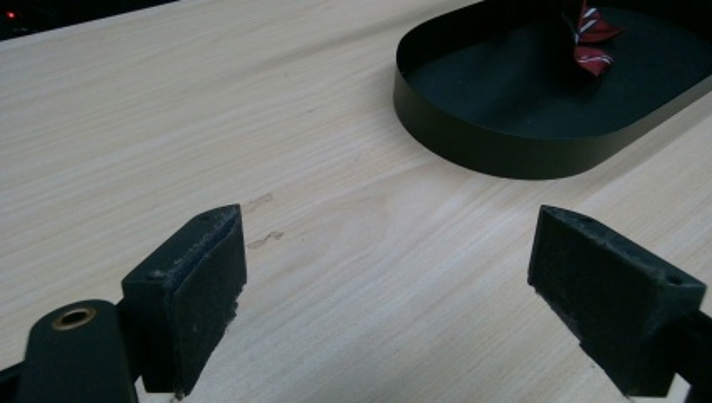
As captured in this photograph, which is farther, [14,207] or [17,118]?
[17,118]

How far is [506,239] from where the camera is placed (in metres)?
0.18

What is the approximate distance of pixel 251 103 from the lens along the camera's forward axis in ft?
0.86

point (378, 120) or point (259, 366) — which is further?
point (378, 120)

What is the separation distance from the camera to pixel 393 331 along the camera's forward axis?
0.505 feet

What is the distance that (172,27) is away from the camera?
34.4 centimetres

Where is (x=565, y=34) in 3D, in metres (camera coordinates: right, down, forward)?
(0.183, -0.147, 0.316)

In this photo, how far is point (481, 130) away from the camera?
0.20 m

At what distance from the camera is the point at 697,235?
0.599 ft

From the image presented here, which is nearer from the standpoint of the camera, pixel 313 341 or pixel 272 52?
pixel 313 341

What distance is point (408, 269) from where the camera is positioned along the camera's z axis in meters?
0.17

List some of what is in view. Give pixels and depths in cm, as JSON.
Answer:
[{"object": "tray", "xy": [471, 143], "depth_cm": 20.4}, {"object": "bow", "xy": [593, 39], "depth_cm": 30.2}]

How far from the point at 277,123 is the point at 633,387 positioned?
22.5cm

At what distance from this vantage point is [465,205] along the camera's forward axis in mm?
197

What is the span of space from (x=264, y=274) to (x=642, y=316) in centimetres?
14.4

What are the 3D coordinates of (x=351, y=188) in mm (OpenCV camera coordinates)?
(-3, -7, 207)

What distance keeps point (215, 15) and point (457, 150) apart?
0.29 meters

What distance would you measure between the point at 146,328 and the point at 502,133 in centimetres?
17.9
